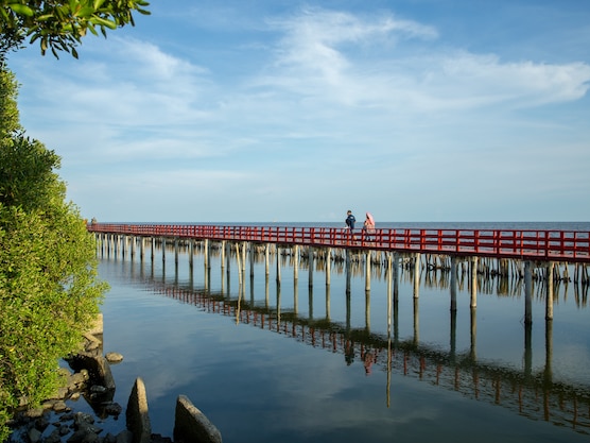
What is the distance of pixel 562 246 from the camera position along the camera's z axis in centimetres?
1849

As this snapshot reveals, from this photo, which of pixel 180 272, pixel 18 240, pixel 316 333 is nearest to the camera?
pixel 18 240

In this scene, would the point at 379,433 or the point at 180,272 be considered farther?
the point at 180,272

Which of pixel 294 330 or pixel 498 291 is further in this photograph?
pixel 498 291

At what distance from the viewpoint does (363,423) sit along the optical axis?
1112 cm

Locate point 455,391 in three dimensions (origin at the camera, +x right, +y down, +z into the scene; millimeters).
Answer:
(4283, 4525, 13068)

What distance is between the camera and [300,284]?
112 feet

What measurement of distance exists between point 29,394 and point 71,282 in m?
4.36

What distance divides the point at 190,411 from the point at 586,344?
14.8m

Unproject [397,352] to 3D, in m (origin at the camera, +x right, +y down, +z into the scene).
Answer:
(3.55, 4.53, 16.98)

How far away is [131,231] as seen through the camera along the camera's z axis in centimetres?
5266

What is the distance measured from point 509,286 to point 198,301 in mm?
19901

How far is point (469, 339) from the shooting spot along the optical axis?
18.6 m

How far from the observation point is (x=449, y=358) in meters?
16.2

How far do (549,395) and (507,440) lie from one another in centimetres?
341

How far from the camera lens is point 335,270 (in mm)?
44408

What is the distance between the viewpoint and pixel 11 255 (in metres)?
8.43

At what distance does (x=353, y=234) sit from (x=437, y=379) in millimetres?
13330

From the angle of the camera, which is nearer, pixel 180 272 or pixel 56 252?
pixel 56 252

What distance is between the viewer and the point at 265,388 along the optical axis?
1355 cm

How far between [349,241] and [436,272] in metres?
14.5

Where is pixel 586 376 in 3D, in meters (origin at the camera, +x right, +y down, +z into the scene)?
(8.38, 4.46, 14.14)

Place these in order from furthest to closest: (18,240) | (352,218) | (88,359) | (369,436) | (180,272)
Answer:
(180,272)
(352,218)
(88,359)
(369,436)
(18,240)
